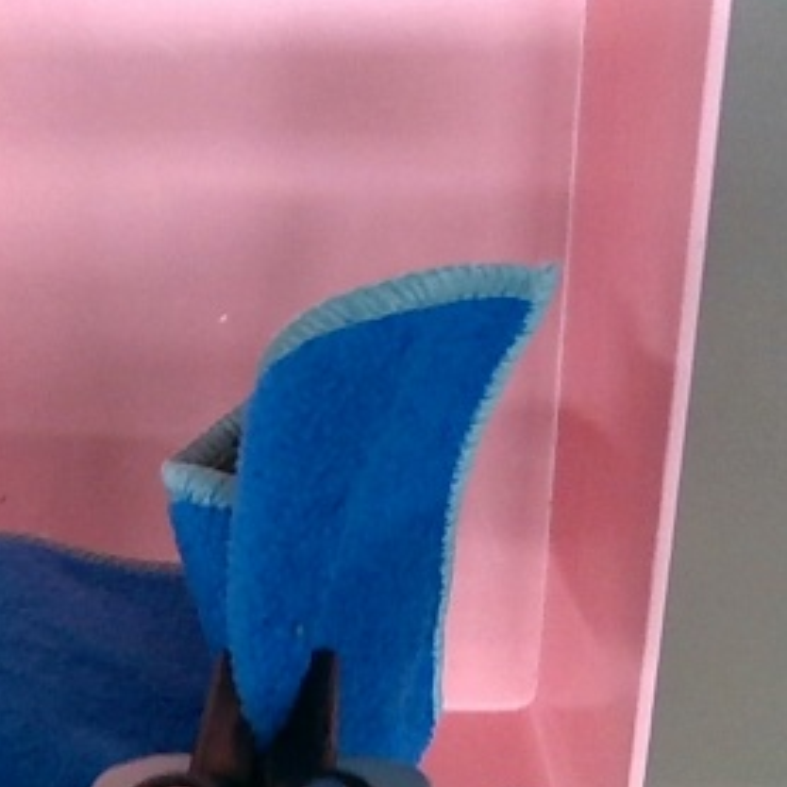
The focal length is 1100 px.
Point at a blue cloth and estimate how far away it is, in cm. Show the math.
Pixel: (318, 499)
Endpoints: (262, 737), (385, 281)
Size in pixels = √((385 - 262)² + (737 - 281)²) = 472 px
True size ≈ 6.2 cm
Distance = focal length · true size / size in pixels = 1100 · 6.2 / 472 = 14.4 cm
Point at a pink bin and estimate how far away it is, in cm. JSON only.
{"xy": [26, 60], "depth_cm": 33.0}
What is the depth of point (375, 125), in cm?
33.7
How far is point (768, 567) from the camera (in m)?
0.388
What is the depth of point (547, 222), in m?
0.349
